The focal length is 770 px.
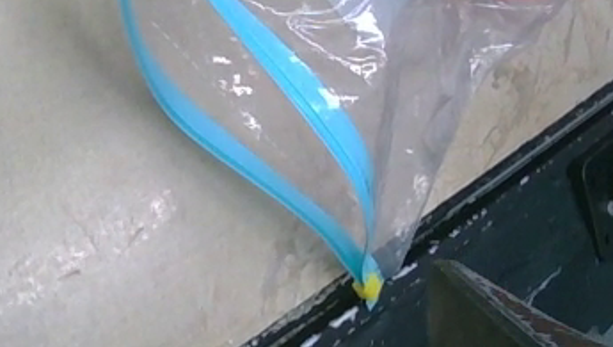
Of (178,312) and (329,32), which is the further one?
(329,32)

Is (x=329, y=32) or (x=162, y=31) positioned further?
(x=329, y=32)

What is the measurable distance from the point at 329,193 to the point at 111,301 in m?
0.119

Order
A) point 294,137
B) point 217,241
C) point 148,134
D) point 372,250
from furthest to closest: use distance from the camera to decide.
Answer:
point 372,250 > point 294,137 > point 217,241 > point 148,134

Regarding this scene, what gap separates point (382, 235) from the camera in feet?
1.227

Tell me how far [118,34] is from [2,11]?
0.045 m

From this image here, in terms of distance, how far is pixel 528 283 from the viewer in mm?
458

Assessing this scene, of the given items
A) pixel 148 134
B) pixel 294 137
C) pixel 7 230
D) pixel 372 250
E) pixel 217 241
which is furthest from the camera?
pixel 372 250

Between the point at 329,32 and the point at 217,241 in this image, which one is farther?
the point at 329,32

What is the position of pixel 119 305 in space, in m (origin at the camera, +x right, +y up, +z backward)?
(-0.071, -0.049, -0.285)

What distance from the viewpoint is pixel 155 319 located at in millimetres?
296

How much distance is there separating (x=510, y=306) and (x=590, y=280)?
1.366 feet

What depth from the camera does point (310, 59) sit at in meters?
0.343

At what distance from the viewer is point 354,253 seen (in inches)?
13.86

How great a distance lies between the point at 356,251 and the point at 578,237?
0.202 metres

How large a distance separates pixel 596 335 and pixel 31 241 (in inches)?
14.90

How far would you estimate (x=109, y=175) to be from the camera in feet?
0.921

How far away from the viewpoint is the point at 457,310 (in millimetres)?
129

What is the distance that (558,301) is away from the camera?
47.7 cm

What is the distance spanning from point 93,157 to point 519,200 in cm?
27.0

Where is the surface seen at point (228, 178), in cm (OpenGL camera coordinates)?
(-3.3, -0.2, -31.9)

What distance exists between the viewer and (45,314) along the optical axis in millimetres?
265

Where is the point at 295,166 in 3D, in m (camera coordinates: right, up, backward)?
(-0.006, 0.003, -0.343)
